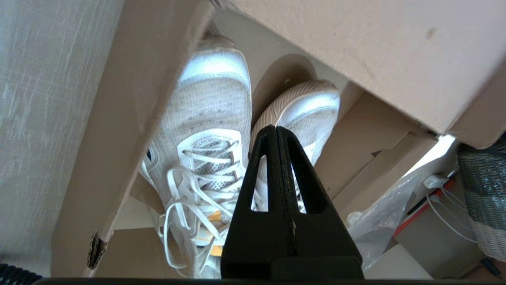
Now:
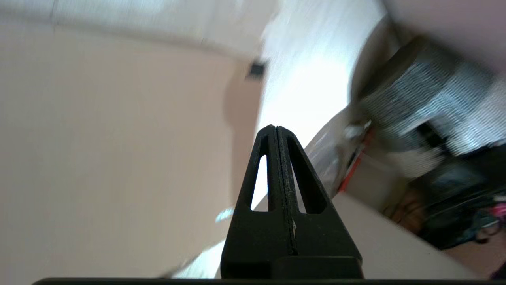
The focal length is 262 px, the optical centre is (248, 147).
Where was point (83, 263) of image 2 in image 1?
out of view
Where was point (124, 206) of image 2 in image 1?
hidden
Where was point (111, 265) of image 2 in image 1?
out of view
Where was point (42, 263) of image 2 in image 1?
out of view
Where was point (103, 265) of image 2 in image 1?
out of view
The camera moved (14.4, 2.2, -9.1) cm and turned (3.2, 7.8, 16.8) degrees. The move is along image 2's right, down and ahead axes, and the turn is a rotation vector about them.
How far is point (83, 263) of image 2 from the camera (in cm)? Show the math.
Same point in image 1: out of view, so can't triangulate
Estimated depth ≈ 29.4 cm
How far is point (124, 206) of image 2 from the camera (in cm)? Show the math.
Same point in image 1: hidden, so can't triangulate
Estimated depth ≈ 31.6 cm
